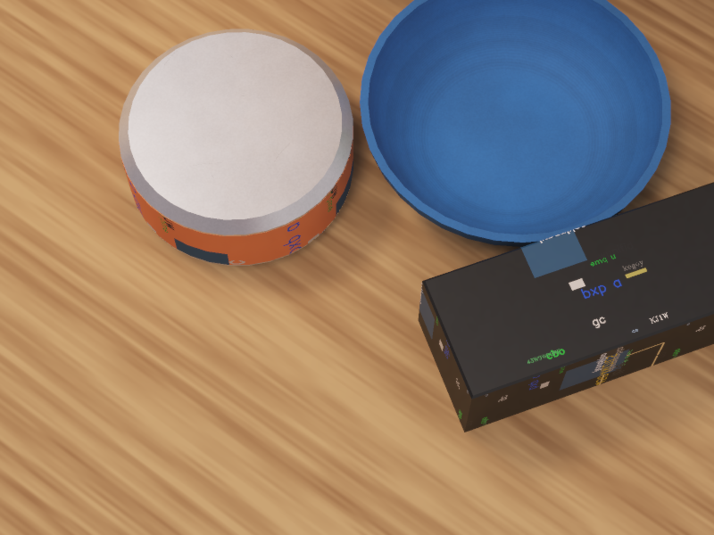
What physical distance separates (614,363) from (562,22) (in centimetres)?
14.1

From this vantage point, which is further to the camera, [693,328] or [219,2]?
[219,2]

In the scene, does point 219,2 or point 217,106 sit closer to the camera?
point 217,106

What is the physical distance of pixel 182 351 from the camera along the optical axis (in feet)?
1.808

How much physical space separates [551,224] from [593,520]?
10.9 cm

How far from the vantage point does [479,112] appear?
586 millimetres

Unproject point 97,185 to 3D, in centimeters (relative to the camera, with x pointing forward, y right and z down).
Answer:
(57.8, -9.8, -3.1)

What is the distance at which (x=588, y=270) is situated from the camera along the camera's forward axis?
52.3 centimetres

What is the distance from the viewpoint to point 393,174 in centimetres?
54.4

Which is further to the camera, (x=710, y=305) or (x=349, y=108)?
(x=349, y=108)

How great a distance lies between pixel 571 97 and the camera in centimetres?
58.9

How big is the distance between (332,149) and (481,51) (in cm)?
8.6

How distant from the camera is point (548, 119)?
0.585 meters

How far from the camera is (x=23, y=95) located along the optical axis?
1.948ft

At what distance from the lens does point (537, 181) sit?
0.574 metres

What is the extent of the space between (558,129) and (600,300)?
0.301ft

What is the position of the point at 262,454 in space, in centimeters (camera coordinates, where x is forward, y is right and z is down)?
(53.6, -3.3, 6.6)
